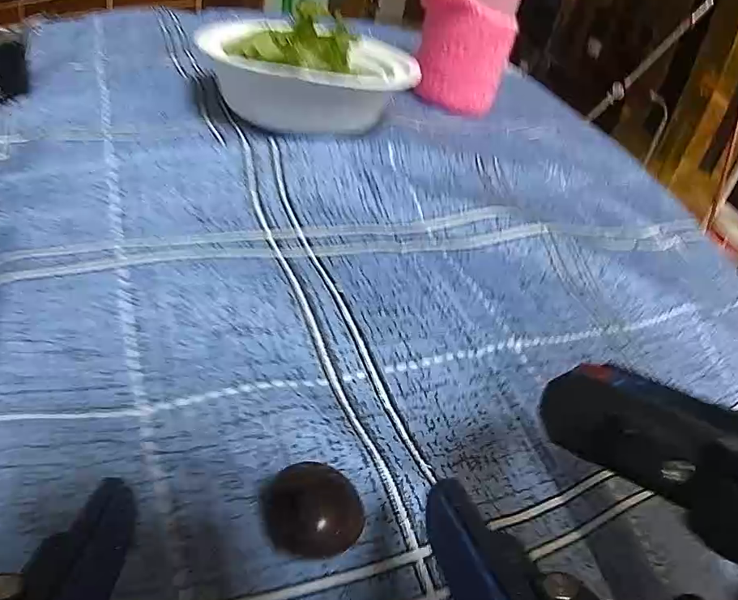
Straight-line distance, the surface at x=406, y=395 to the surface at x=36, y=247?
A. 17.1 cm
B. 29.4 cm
A.

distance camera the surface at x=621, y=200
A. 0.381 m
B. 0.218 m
A.

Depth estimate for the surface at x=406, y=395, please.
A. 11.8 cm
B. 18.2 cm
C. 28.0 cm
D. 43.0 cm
B.

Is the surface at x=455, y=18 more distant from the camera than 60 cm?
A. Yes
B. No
B.

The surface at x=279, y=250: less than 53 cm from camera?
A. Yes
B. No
A.

